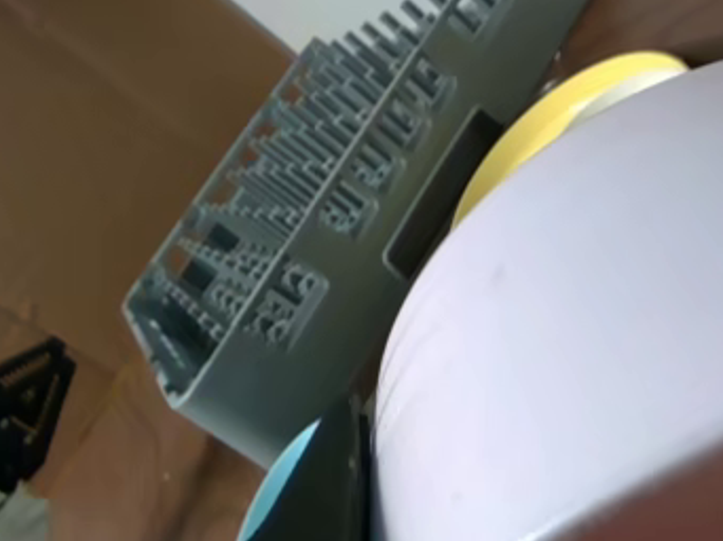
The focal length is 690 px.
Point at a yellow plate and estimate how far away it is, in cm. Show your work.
Pixel: (628, 72)
Edges: (470, 180), (660, 53)
Apparent size = √((660 − 470)² + (180 − 53)²) = 229 px
True size ≈ 15.3 cm
Distance from the camera = focal length × true size / apparent size = 690 × 15.3 / 229 = 46.1 cm
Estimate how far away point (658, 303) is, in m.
0.061
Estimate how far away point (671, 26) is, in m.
0.456
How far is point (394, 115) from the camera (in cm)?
52.4
